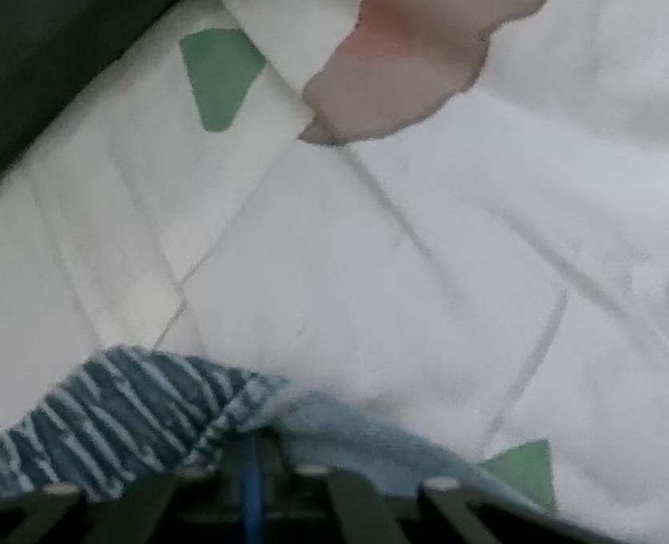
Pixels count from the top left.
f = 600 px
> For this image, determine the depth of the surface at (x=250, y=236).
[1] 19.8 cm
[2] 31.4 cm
1
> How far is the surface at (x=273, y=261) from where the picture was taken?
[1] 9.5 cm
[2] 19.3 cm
2
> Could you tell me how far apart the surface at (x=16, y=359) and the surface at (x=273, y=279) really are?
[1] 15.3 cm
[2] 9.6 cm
2
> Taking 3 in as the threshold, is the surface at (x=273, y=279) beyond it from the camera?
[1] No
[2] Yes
2
